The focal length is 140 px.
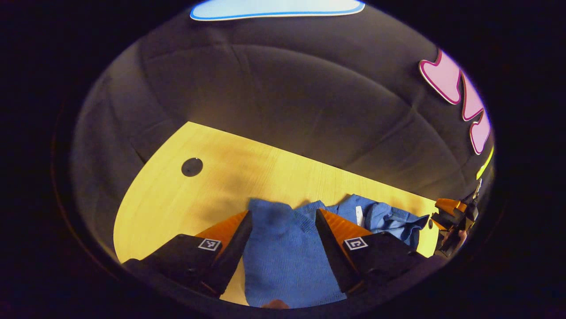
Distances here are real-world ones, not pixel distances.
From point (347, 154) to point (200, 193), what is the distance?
1.111 ft

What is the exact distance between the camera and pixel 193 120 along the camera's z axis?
1.062ft

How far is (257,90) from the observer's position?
8.44 inches

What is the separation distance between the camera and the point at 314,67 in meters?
0.158

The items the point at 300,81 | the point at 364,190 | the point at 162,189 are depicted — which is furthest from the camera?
the point at 364,190

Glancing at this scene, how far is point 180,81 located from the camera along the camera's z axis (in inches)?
7.80

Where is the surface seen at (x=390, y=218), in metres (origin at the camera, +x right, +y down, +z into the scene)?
(0.271, 0.157, 0.253)

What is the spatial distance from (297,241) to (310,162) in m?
0.212

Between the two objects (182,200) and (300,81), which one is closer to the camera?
(300,81)

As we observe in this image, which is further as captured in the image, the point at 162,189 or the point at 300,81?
the point at 162,189

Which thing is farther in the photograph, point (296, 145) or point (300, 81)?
point (296, 145)

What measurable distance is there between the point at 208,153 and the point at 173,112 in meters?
0.199

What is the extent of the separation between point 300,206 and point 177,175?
11.61 inches

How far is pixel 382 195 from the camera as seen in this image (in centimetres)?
32.4

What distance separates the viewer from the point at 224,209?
25.4cm

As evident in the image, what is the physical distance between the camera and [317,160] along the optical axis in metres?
0.353

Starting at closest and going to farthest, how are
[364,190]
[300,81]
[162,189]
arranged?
[300,81] < [162,189] < [364,190]

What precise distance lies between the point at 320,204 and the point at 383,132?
0.692 ft

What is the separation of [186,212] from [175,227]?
5.2cm

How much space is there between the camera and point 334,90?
18.4 centimetres

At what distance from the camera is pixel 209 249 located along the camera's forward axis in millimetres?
65

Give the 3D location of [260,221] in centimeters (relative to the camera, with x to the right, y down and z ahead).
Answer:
(-4.4, 13.0, 25.1)

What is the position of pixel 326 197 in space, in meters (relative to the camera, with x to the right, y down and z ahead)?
(0.102, 0.091, 0.305)
